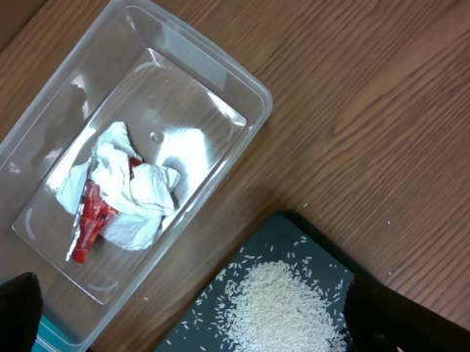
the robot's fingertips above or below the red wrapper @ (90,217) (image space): below
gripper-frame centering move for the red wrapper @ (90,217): left by 12 centimeters and down by 12 centimeters
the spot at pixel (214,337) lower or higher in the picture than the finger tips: lower
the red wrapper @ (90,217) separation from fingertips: 29 centimeters
